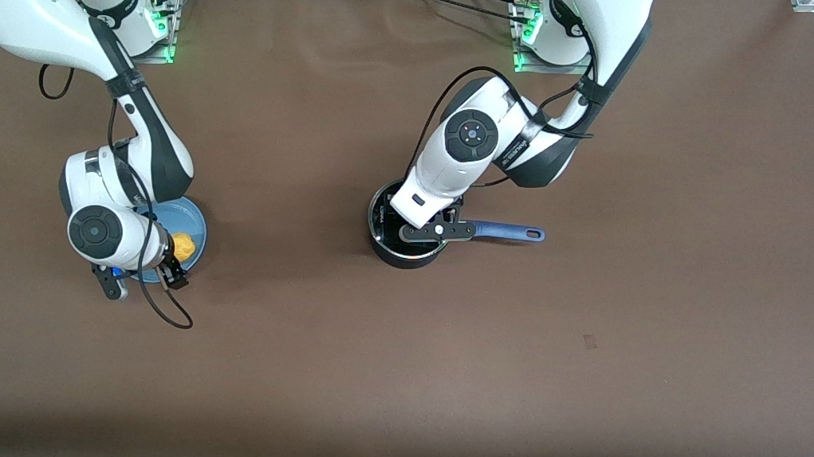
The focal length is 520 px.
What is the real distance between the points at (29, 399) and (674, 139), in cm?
147.9
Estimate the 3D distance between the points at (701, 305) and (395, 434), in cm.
68.5
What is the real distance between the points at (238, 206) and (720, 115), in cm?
113.5
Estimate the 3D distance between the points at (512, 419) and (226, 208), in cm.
72.4
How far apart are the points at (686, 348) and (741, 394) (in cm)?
12.3
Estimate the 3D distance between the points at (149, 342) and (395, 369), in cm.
49.2
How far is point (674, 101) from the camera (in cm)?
121.5
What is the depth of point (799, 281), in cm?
108.4
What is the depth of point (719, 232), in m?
1.118
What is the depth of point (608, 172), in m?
1.162
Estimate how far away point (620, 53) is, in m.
0.642
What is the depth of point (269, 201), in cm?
114.1
